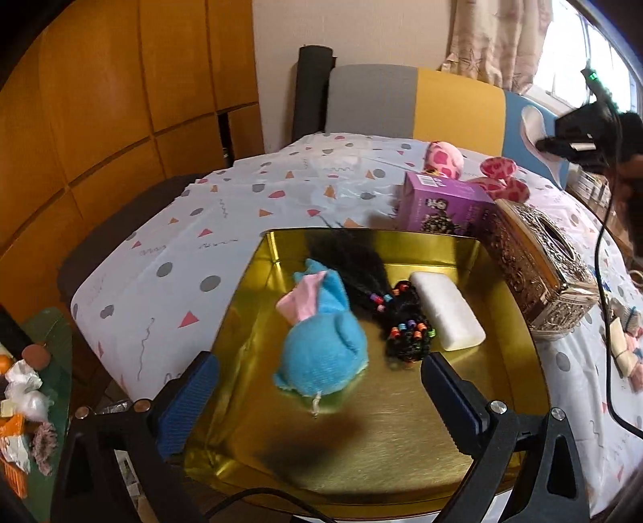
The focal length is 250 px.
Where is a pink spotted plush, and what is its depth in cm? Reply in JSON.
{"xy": [445, 157], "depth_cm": 32.6}
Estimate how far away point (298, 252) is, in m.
0.31
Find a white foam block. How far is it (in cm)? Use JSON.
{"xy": [458, 329], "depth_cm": 21.4}
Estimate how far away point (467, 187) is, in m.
0.27
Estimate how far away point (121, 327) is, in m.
0.26
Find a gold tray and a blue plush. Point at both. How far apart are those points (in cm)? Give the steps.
Gold tray: pixel (378, 454), depth ≈ 16.0 cm
Blue plush: pixel (324, 349), depth ≈ 16.4 cm
Offset across the image ≈ 10.4 cm
Depth offset = 16.4 − 16.0 = 0.4 cm
Distance = √(offset across the image² + depth offset²) = √(10.4² + 0.4²) = 10.4 cm
